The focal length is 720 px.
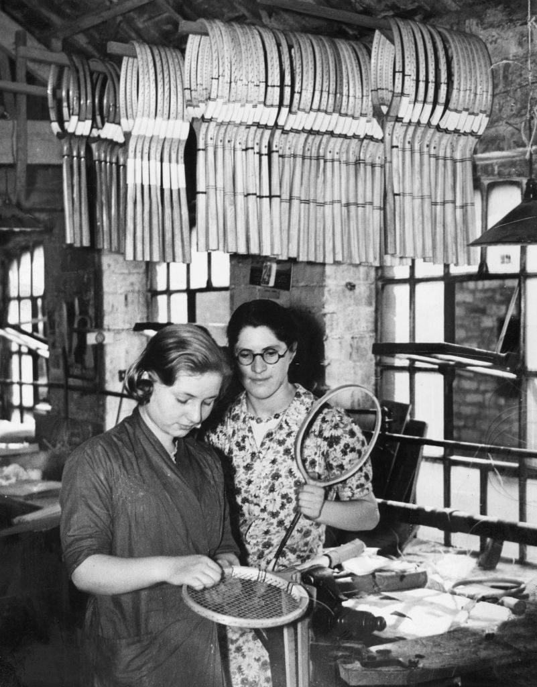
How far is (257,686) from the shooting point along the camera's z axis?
7.98 ft

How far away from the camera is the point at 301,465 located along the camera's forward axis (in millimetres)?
2562

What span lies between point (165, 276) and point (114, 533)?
10.3ft

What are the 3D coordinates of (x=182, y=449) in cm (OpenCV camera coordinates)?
(-27, 34, 231)

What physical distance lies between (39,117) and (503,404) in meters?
4.17

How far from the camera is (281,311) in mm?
2812

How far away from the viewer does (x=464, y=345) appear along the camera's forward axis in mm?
3965

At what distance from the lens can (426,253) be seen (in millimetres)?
3322

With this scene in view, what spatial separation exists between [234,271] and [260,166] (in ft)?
5.32

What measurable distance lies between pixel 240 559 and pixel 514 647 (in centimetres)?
123

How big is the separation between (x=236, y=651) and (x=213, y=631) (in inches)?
10.8

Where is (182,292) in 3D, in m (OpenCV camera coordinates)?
(-0.60, -0.36, 5.00)

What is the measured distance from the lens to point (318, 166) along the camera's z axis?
316 cm

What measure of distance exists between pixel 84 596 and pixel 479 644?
2.17 metres

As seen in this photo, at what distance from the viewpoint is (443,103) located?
3.25 m

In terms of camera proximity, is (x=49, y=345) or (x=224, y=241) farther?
(x=49, y=345)

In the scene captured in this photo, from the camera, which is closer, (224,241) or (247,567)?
(247,567)

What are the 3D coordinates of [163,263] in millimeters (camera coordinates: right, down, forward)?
(-742, -564, 5117)

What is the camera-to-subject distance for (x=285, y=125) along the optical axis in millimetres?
3088

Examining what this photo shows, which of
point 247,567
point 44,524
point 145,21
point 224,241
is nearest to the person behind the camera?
point 247,567

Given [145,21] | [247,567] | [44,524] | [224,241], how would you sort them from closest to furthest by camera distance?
[247,567]
[224,241]
[44,524]
[145,21]

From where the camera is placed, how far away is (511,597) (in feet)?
11.1

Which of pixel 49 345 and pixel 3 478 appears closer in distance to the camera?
pixel 3 478
